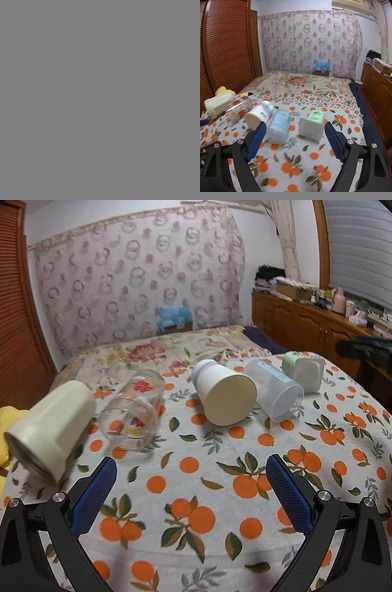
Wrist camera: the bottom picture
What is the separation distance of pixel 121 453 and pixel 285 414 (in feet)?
0.742

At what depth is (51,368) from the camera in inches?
39.49

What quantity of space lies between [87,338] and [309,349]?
2283mm

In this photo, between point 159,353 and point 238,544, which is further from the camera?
point 159,353

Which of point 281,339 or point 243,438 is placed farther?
point 281,339

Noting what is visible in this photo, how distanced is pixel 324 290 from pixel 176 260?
1.585m

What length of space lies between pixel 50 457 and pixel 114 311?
202.4 cm

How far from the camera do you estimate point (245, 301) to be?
206.0 centimetres

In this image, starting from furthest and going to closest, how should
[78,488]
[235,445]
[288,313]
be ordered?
[288,313] → [235,445] → [78,488]

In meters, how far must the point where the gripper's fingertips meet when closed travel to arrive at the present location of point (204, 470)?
0.069

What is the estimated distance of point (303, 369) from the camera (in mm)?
256

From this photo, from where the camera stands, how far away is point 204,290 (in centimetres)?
185.5

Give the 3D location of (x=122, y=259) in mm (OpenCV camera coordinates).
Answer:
(-748, -1446, 1438)

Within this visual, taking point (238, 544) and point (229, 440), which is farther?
point (229, 440)

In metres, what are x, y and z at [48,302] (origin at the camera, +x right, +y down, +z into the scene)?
(-1.635, -1.078, 1.386)

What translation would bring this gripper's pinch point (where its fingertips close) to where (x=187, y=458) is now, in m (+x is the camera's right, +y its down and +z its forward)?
(-0.007, 0.029, 0.072)

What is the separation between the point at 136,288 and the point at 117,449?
198.6cm

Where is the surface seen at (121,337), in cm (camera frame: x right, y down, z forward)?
(-84.1, -68.0, 193.0)

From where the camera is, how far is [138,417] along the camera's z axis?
18.5 cm

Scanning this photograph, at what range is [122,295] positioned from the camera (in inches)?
65.96

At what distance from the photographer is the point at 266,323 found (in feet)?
6.358

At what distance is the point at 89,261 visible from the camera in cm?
132.3

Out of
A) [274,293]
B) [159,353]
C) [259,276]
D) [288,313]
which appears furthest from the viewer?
[259,276]

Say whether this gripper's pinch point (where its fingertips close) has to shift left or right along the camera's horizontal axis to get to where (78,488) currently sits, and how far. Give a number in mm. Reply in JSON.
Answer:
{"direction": "left", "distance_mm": 54}

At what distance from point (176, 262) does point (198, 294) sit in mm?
456

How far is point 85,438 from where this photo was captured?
9.02 inches

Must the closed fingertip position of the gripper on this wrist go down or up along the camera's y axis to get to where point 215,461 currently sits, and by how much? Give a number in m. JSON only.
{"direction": "down", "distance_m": 0.031}
